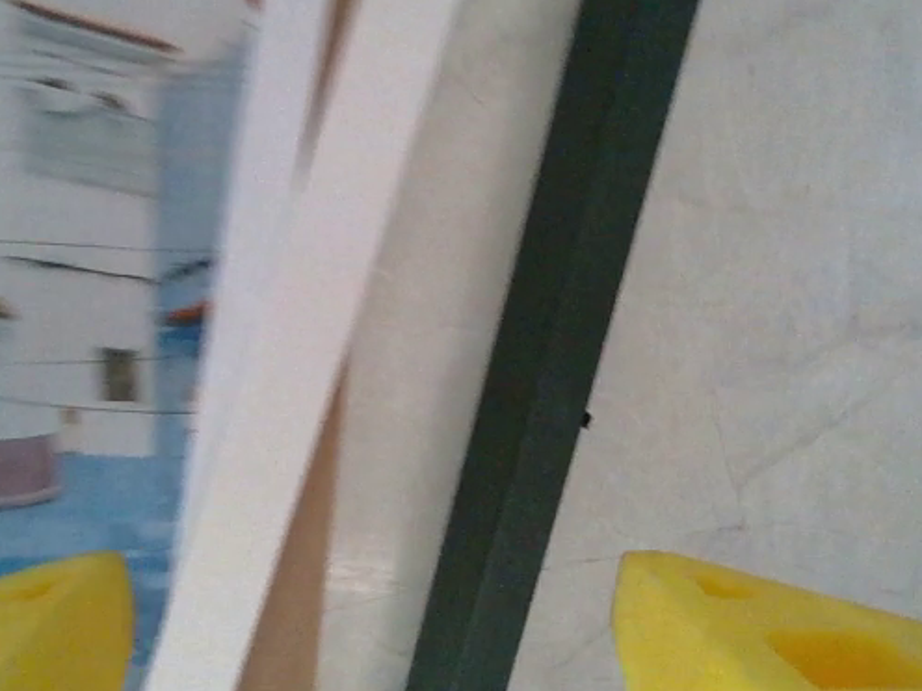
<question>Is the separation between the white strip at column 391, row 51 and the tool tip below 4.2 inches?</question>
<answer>No</answer>
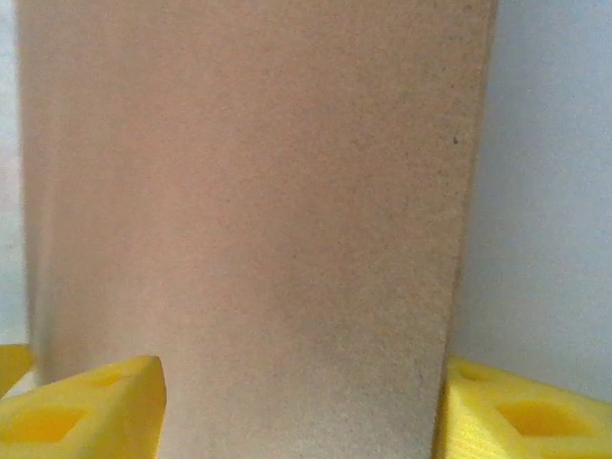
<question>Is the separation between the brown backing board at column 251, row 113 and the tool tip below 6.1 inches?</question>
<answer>Yes</answer>
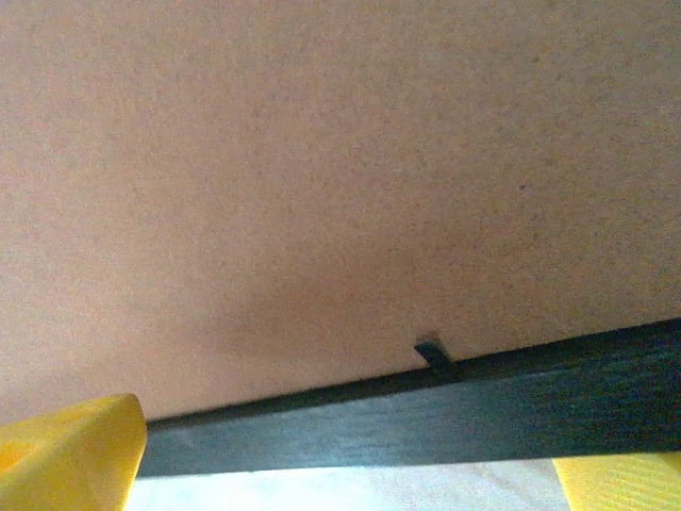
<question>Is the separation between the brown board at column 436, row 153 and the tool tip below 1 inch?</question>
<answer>No</answer>
